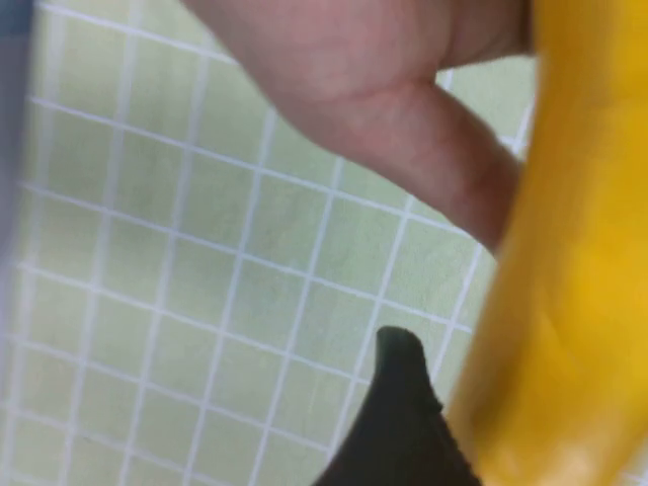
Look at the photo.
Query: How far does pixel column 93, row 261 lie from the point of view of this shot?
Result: Around 36.0 cm
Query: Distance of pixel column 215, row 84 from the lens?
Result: Around 31.7 cm
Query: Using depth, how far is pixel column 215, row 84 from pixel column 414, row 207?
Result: Around 12.0 cm
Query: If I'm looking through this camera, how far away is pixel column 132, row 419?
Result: Around 38.2 cm
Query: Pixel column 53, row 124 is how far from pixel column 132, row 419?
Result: Around 18.1 cm
